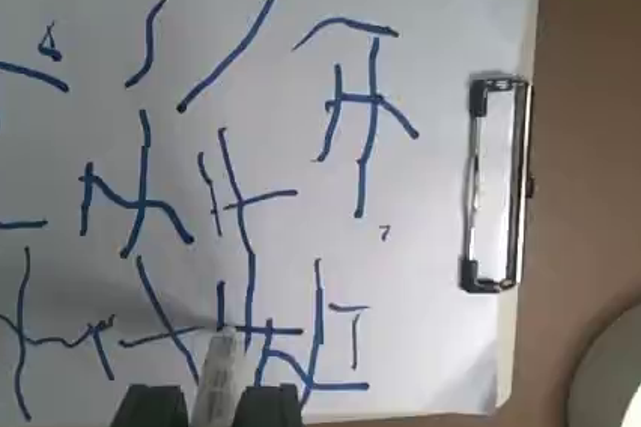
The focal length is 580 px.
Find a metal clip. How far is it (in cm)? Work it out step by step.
Position in the image: (497, 187)
Endpoints: (492, 293), (503, 74)
Size in the image = √((503 − 492)² + (293 − 74)²) = 219 px
True size ≈ 9.7 cm
Distance = focal length × true size / size in the image = 580 × 9.7 / 219 = 25.7 cm
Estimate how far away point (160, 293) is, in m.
0.258
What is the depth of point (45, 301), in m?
0.255
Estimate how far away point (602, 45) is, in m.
0.252
